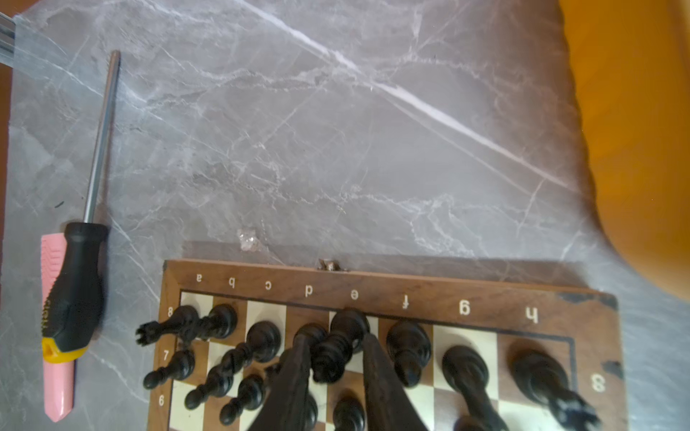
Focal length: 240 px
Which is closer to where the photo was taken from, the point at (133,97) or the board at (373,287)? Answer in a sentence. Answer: Of the point at (133,97) and the board at (373,287), nearest the camera position is the board at (373,287).
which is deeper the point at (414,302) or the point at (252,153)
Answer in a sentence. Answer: For the point at (414,302) versus the point at (252,153), the deeper object is the point at (252,153).
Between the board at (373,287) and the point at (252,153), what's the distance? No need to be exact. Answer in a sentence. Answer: Measured point to point, the board at (373,287) and the point at (252,153) are 12 cm apart.
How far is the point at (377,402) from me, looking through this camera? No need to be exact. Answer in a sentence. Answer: In this image, the depth of the point at (377,402) is roughly 7 cm.
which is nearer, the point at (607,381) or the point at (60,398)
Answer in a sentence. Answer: In this photo, of the point at (607,381) and the point at (60,398), the one closer to the camera is the point at (607,381).
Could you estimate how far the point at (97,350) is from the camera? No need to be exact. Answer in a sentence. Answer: The camera is separated from the point at (97,350) by 20 cm.
